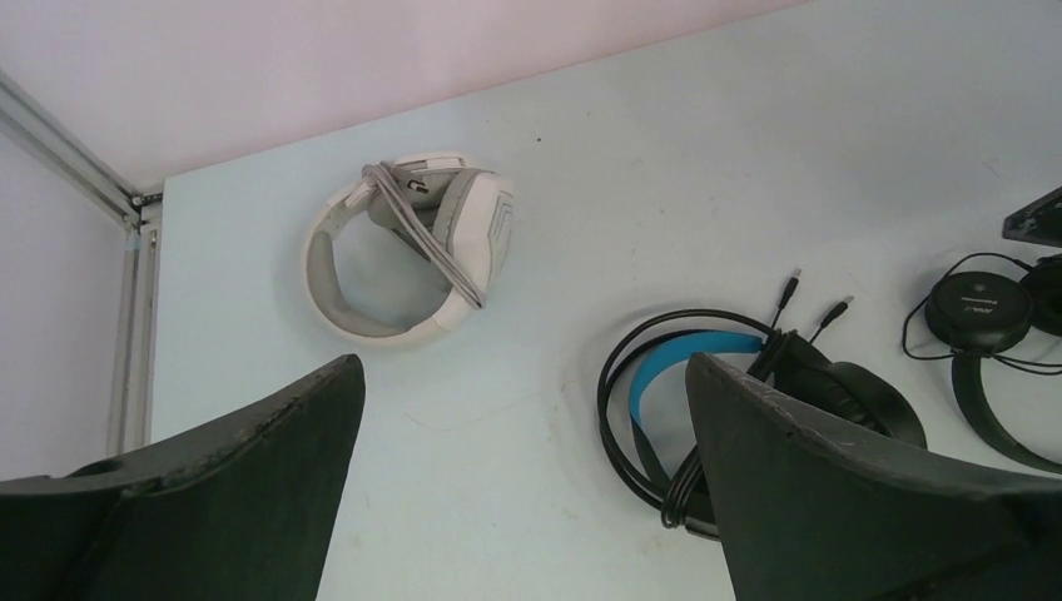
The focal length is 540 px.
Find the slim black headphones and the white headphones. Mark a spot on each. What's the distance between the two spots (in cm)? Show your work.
Slim black headphones: pixel (986, 307), depth ≈ 43.1 cm
White headphones: pixel (422, 190), depth ≈ 44.8 cm
Difference in the image plane ≈ 46.8 cm
Depth difference = 44.8 - 43.1 = 1.7 cm
Distance = √(difference in the image plane² + depth difference²) = √(46.8² + 1.7²) = 46.8 cm
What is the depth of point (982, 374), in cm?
44.7
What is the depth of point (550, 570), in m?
0.404
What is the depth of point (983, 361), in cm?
45.2
